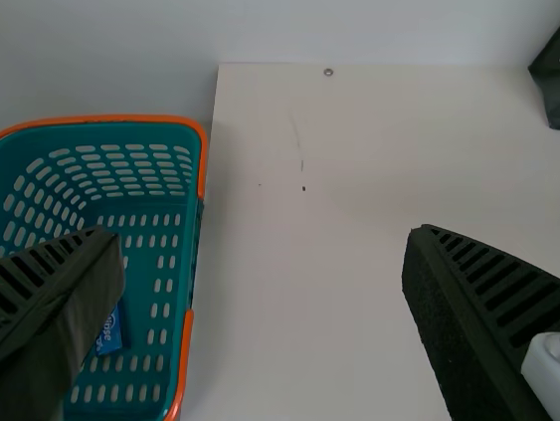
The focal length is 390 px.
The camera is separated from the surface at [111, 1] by 50.1 centimetres.
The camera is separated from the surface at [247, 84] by 57.6 centimetres.
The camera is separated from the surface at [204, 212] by 48.9 centimetres.
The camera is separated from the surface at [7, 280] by 8.7 centimetres.
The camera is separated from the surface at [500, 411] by 6.4 centimetres.
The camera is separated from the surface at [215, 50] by 57.1 centimetres.
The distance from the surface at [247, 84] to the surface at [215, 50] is 6.8 centimetres.
